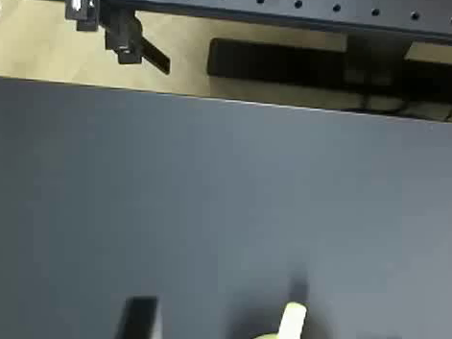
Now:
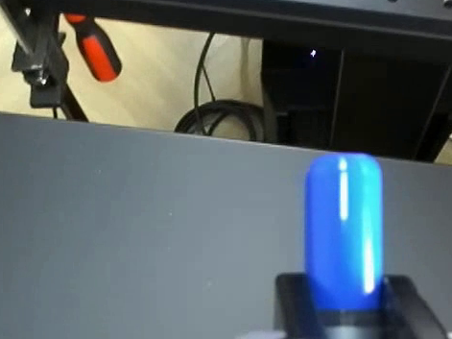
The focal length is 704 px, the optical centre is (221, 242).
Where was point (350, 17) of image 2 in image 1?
[345, 26]
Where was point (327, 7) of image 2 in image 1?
[329, 21]
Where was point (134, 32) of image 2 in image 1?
out of view
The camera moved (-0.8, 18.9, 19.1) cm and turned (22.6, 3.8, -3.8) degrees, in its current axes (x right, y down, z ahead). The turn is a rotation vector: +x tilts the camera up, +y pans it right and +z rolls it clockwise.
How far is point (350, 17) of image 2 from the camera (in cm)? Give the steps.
In image 1: (345, 26)
Lens distortion: small
Without the rotation = (345, 26) rotated by (-22.6, -3.8, 3.8) degrees = (297, 318)
Shift in y = 318 − 17 = 301 px
Pixels from centre = 318 − 242 = 76 px
Depth = (focal length × move down − pixels from centre × move ahead) / shift = (704 × 18.9 − 76 × 19.1) / 301 = (13305.6 − 1451.6) / 301 = 11854 / 301 = 39.4 cm
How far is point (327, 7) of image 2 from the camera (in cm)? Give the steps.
In image 1: (329, 21)
Lens distortion: small
Without the rotation = (329, 21) rotated by (-22.6, -3.8, 3.8) degrees = (282, 312)
Shift in y = 312 − 7 = 305 px
Pixels from centre = 312 − 242 = 70 px
Depth = (focal length × move down − pixels from centre × move ahead) / shift = (704 × 18.9 − 70 × 19.1) / 305 = (13305.6 − 1337) / 305 = 11968.6 / 305 = 39.2 cm
